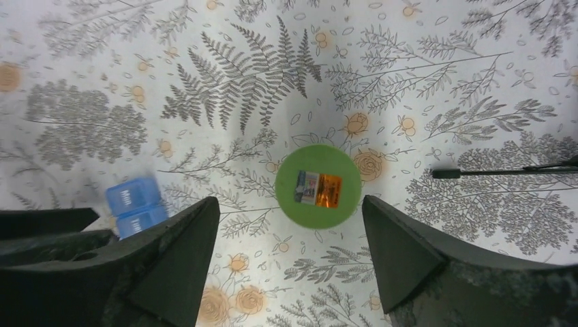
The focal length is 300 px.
**Question:** Does the round green bottle cap measure less than 3 centimetres from side to side?
**Answer:** nope

**Question:** Before I do anything, I need to know how wide the blue pill box located at (133,195) is. (Unit: cm) Digits only.
**Answer:** 3

**Question:** Is it the blue pill box located at (133,195) or the round green bottle cap that's farther from the camera?
**Answer:** blue pill box

**Question:** how far between the blue pill box located at (133,195) and the round green bottle cap located at (317,180)
(Unit: cm) Digits only.
**Answer:** 19

